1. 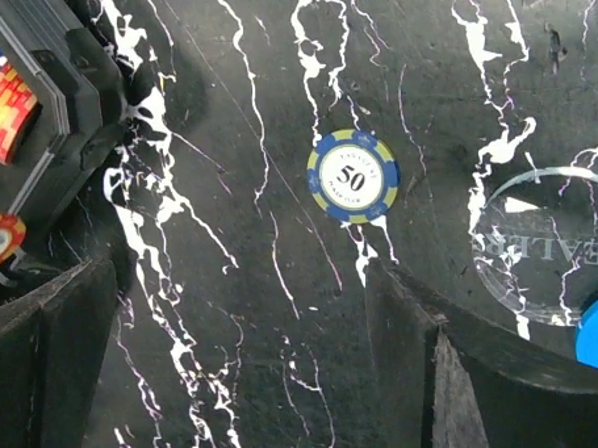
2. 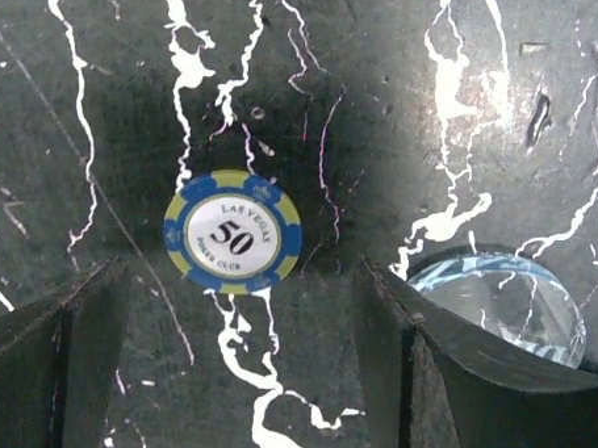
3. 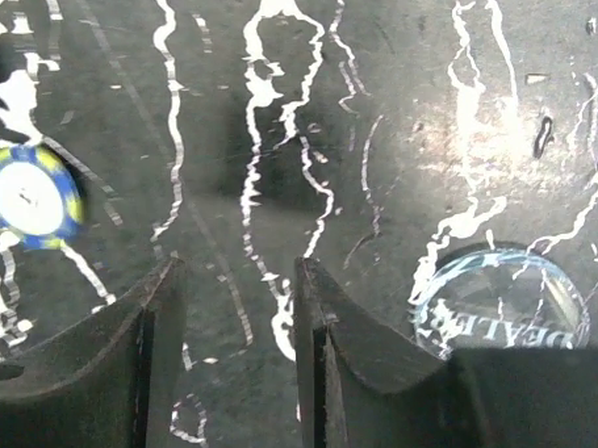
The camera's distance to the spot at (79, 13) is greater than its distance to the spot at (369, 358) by 9.6 cm.
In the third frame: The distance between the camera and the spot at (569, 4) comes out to 16.5 cm.
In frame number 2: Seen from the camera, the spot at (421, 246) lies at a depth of 16.6 cm.
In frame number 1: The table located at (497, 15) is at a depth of 19.6 cm.
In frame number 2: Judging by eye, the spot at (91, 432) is 11.6 cm from the camera.
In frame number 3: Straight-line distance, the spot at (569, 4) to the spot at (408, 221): 8.1 cm.
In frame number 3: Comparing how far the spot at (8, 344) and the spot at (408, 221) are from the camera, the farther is the spot at (8, 344).
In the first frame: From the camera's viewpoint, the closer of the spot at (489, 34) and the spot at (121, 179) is the spot at (489, 34).
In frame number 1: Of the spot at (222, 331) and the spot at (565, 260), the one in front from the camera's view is the spot at (565, 260).
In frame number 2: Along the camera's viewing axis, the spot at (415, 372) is 8.8 cm out.
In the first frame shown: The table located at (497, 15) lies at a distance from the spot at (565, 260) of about 8.9 cm.
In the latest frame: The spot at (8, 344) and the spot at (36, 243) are 5.4 cm apart.
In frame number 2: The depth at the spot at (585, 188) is 15.6 cm.
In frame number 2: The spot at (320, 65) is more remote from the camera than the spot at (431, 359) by 5.9 cm.
